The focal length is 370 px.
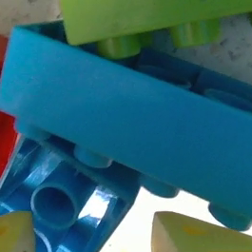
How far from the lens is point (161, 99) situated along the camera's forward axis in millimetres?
71

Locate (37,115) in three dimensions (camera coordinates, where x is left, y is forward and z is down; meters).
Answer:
(0.019, 0.078, -0.002)

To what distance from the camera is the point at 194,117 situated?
0.071 metres

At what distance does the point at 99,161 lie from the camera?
0.260 feet

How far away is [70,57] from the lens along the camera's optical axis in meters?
0.072

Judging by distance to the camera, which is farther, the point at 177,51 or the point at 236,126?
the point at 177,51

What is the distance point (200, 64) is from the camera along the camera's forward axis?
0.099 meters

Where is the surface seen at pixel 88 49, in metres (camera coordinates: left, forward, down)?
(0.008, 0.074, -0.015)

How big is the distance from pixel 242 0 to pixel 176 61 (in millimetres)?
32

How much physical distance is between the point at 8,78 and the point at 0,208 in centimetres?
3.5

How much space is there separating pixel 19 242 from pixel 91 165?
2.2cm

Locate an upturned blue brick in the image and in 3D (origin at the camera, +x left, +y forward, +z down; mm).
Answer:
[52, 206], at (17, 88, 19)

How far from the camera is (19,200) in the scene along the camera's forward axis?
93 millimetres

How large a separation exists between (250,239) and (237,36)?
1.87 inches

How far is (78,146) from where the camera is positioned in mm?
79

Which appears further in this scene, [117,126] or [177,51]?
[177,51]

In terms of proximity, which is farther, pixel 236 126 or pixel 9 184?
pixel 9 184

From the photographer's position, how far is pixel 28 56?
74mm
